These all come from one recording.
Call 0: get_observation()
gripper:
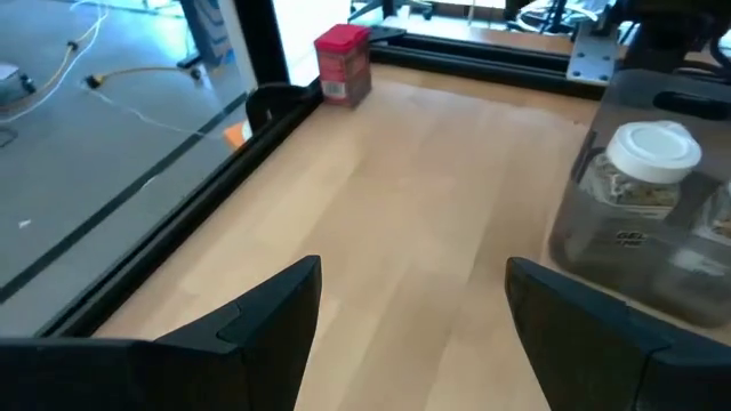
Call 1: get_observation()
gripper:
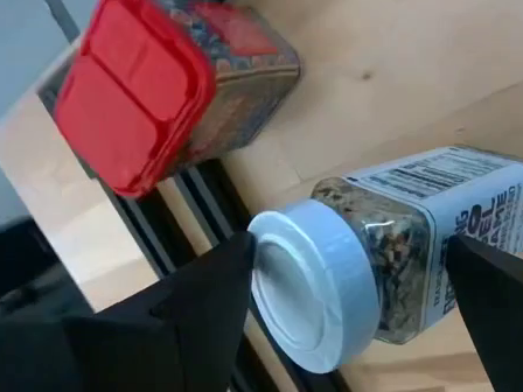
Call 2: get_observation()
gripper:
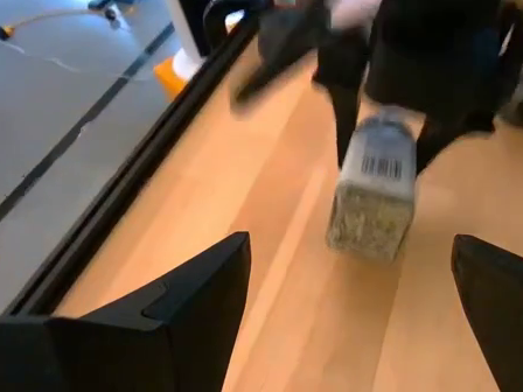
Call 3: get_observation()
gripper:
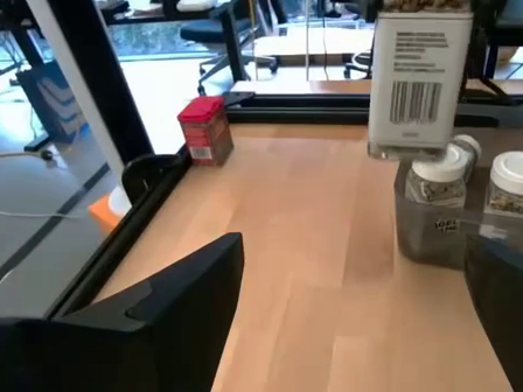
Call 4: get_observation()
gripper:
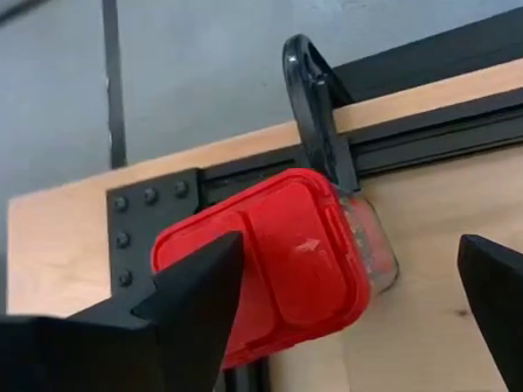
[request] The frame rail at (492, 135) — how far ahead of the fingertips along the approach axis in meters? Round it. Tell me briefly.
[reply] 0.06 m more.
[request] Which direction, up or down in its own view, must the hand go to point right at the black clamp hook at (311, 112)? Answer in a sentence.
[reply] Nudge it up.
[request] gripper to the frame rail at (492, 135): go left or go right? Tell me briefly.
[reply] Should be right.
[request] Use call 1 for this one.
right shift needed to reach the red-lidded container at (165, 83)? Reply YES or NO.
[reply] NO.
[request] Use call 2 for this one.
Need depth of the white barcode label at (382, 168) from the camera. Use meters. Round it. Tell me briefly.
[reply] Close to 0.22 m.
